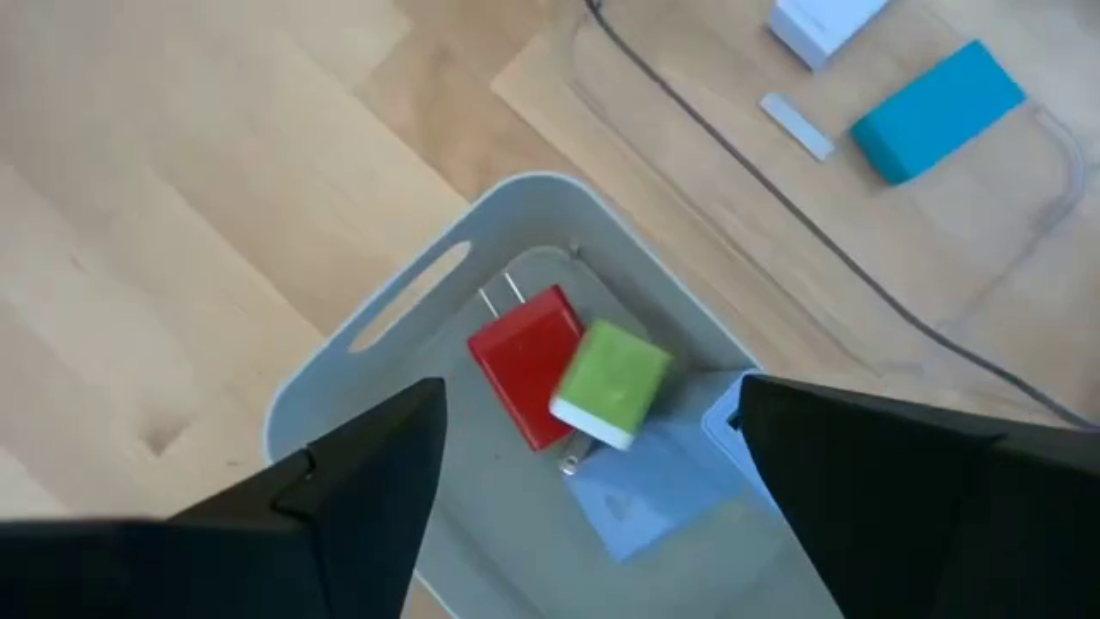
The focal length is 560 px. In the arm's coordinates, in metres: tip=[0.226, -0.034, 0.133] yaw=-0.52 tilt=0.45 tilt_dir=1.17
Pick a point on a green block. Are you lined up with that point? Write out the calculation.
Green block: pixel (611, 382)
Going straight down, the gripper lands at: (592, 383)
Gap right in the image ≈ 0.006 m
Gap up in the image ≈ 0.000 m
Image right, in the arm's axes = (cos(yaw), sin(yaw)) = (cos(-0.52), sin(-0.52)) = (0.868, -0.497)
Image up, in the arm's axes = (-sin(yaw), cos(yaw)) = (0.497, 0.868)
Move = gap right · image right + gap up · image up = 0.006 · (0.868, -0.497) + 0.000 · (0.497, 0.868) = (0.005, -0.003) m
New position = tip + move = (0.226, -0.034) + (0.005, -0.003) = (0.231, -0.037) m
Length of the move = √(0.005² + (-0.003)²) = 0.006 m
Lined up (within 0.02 m)? 0.006 < 0.02, so yes
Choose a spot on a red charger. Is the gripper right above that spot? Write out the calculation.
Red charger: pixel (525, 363)
Going straight down, the gripper lands at: (592, 383)
Gap right in the image ≈ -0.028 m
Gap up in the image ≈ 0.006 m
Image right, in the arm's axes = (cos(yaw), sin(yaw)) = (cos(-0.52), sin(-0.52)) = (0.868, -0.497)
Image up, in the arm's axes = (-sin(yaw), cos(yaw)) = (0.497, 0.868)
Move = gap right · image right + gap up · image up = -0.028 · (0.868, -0.497) + 0.006 · (0.497, 0.868) = (-0.021, 0.019) m
New position = tip + move = (0.226, -0.034) + (-0.021, 0.019) = (0.205, -0.015) m
Length of the move = √((-0.021)² + 0.019²) = 0.028 m
Lined up (within 0.02 m)? 0.028 ≥ 0.02, so no
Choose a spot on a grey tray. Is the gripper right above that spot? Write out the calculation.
Grey tray: pixel (370, 346)
Going straight down, the gripper lands at: (592, 383)
Gap right in the image ≈ -0.083 m
Gap up in the image ≈ 0.012 m
Image right, in the arm's axes = (cos(yaw), sin(yaw)) = (cos(-0.52), sin(-0.52)) = (0.868, -0.497)
Image up, in the arm's axes = (-sin(yaw), cos(yaw)) = (0.497, 0.868)
Move = gap right · image right + gap up · image up = -0.083 · (0.868, -0.497) + 0.012 · (0.497, 0.868) = (-0.066, 0.052) m
New position = tip + move = (0.226, -0.034) + (-0.066, 0.052) = (0.160, 0.018) m
Length of the move = √((-0.066)² + 0.052²) = 0.084 m
Lined up (within 0.02 m)? 0.084 ≥ 0.02, so no
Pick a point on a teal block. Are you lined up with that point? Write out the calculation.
Teal block: pixel (937, 110)
Going straight down, the gripper lands at: (592, 383)
Gap right in the image ≈ 0.153 m
Gap up in the image ≈ 0.117 m
Image right, in the arm's axes = (cos(yaw), sin(yaw)) = (cos(-0.52), sin(-0.52)) = (0.868, -0.497)
Image up, in the arm's axes = (-sin(yaw), cos(yaw)) = (0.497, 0.868)
Move = gap right · image right + gap up · image up = 0.153 · (0.868, -0.497) + 0.117 · (0.497, 0.868) = (0.191, 0.026) m
New position = tip + move = (0.226, -0.034) + (0.191, 0.026) = (0.417, -0.008) m
Length of the move = √(0.191² + 0.026²) = 0.193 m
Lined up (within 0.02 m)? 0.193 ≥ 0.02, so no
